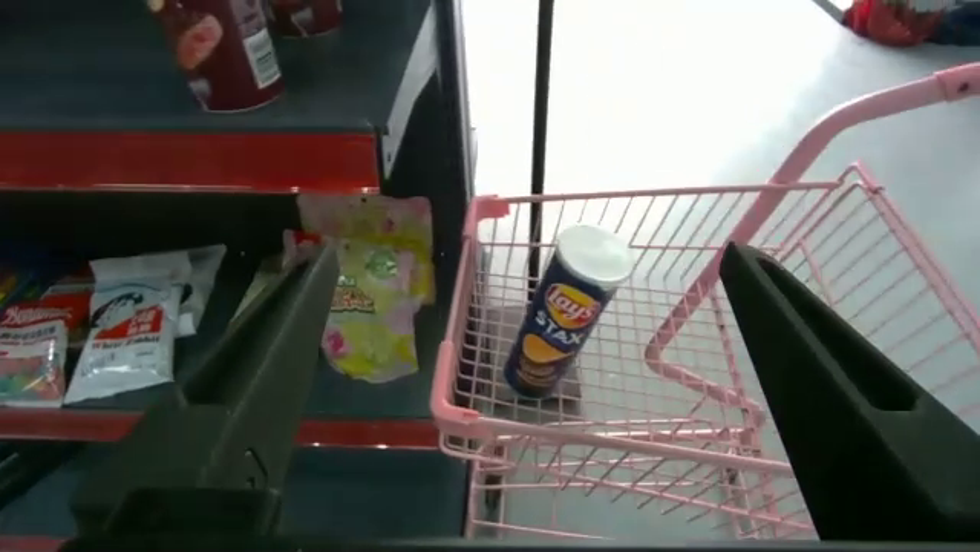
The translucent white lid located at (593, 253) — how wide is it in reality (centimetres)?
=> Roughly 6.5cm.
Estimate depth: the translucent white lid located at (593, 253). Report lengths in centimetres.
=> Around 41.7cm.
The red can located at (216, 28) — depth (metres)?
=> I'd estimate 0.311m.
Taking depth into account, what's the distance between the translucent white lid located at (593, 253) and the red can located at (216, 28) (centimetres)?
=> ~31.1cm
